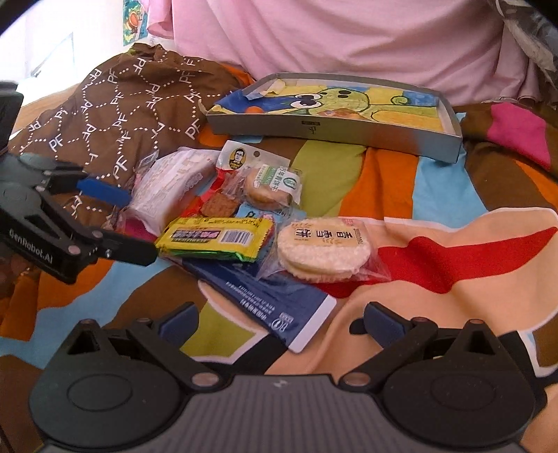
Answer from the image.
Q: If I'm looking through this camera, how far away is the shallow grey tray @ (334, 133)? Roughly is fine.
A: 29 cm
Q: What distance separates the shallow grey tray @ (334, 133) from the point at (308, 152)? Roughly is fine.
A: 4 cm
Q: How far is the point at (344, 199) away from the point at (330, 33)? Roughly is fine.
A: 41 cm
